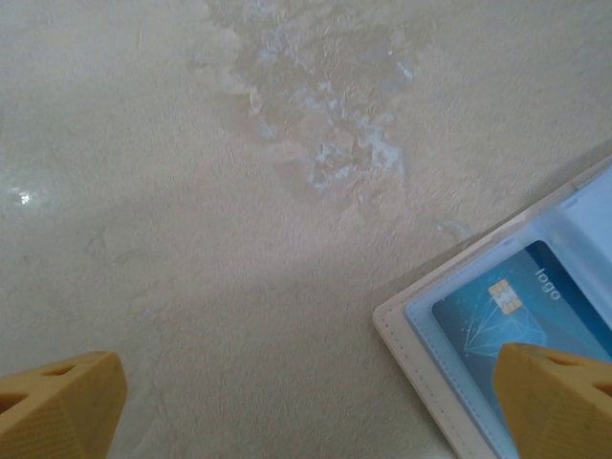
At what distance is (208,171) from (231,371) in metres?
0.080

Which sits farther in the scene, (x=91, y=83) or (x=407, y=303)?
(x=91, y=83)

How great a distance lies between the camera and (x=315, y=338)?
139 millimetres

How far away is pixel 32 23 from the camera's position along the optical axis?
180mm

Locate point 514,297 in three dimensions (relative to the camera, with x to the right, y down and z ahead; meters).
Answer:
(0.078, 0.026, 0.135)

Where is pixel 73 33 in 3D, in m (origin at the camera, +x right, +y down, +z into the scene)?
(-0.111, -0.093, 0.178)

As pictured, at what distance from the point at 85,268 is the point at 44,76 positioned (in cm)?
9.6

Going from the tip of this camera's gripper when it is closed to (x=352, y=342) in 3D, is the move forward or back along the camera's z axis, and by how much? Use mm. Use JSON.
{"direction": "forward", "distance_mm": 44}

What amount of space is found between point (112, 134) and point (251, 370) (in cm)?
11.7

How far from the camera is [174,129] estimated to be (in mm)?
163

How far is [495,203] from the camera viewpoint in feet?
0.501

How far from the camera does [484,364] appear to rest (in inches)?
5.21

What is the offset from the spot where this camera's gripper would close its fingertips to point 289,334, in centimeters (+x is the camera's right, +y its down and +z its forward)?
(-0.6, 0.6, 4.5)

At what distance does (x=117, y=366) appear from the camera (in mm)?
93

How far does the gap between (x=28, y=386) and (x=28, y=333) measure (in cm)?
8.3

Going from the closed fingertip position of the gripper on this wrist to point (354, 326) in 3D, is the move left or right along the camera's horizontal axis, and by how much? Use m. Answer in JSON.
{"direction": "right", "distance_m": 0.019}

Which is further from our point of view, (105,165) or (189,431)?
(105,165)

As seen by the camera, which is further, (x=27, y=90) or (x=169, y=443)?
(x=27, y=90)

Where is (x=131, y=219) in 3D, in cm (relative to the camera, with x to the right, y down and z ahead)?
(-7.0, -0.3, 15.2)

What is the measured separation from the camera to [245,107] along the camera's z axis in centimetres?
16.6

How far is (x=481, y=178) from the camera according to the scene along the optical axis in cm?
15.6

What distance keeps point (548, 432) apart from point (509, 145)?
0.401ft

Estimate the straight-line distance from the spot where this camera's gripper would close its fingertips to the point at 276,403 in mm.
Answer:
49

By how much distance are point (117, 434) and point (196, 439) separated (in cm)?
2.8

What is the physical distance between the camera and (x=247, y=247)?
0.487 ft
